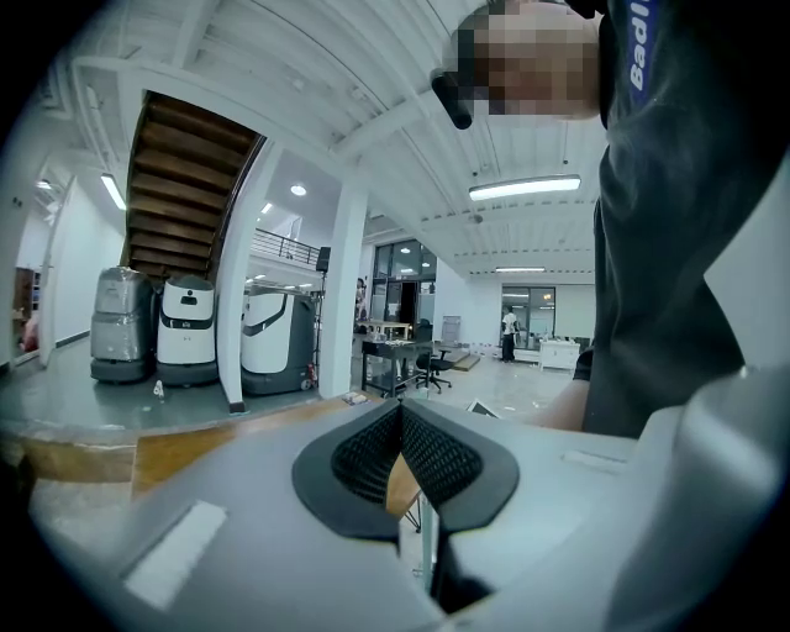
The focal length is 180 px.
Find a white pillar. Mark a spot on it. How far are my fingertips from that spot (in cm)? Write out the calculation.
Where the fingertips would meet: pixel (410, 393), depth ≈ 11.0 cm
White pillar: pixel (340, 298), depth ≈ 164.5 cm
Forward = object depth - fingertip depth = 164.5 - 11.0 = 153.5 cm
Right of the fingertips ≈ -53.1 cm
Down from the fingertips ≈ -14.6 cm
Distance = √(forward² + right² + down²) = √(153.5² + (-53.1)² + (-14.6)²) = 163.1 cm
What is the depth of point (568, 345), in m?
3.62
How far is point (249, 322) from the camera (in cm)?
144.7
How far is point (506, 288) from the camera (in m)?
4.97
